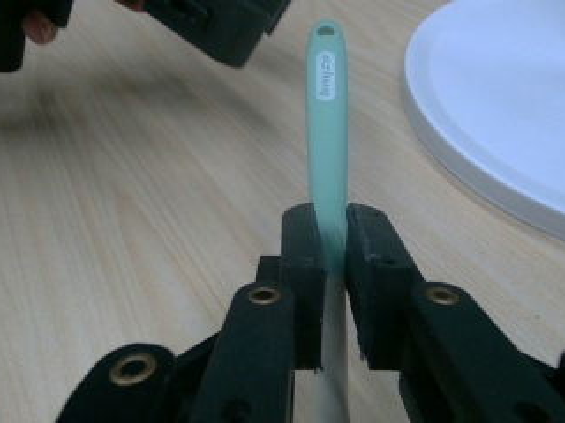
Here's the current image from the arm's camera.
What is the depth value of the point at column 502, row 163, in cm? 15.5 cm
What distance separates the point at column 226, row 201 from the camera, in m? 0.170 m
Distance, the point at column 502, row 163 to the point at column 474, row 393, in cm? 13.3 cm
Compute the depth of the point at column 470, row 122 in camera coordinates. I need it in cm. 17.2 cm
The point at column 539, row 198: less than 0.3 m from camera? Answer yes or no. Yes
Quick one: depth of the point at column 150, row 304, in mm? 144 mm
